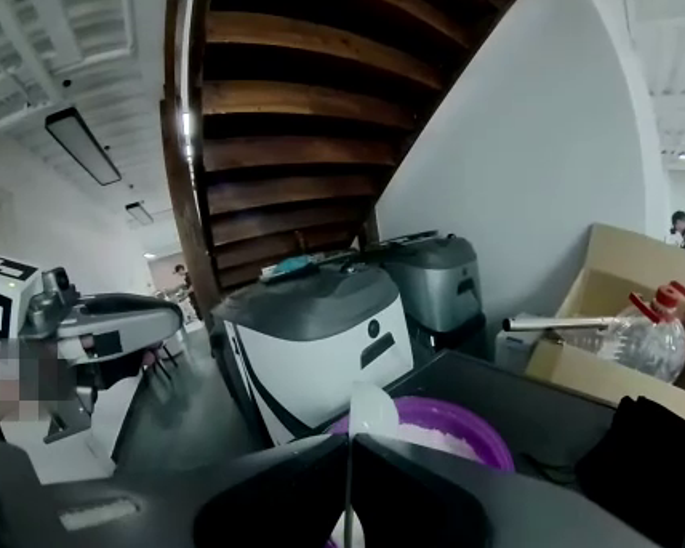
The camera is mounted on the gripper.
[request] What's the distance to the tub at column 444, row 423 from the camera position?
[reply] 0.202 m
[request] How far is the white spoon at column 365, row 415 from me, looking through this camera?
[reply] 0.109 m
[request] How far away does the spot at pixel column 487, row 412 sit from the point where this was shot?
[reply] 0.344 m
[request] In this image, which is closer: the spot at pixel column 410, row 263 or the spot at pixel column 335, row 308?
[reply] the spot at pixel column 335, row 308
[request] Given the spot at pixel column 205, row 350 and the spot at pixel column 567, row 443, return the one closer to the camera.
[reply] the spot at pixel column 567, row 443
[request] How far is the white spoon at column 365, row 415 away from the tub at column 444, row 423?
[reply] 0.152 m
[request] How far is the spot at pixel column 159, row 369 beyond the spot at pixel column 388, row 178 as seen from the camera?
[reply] 1.167 m
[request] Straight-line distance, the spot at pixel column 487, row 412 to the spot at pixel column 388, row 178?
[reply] 1.615 m
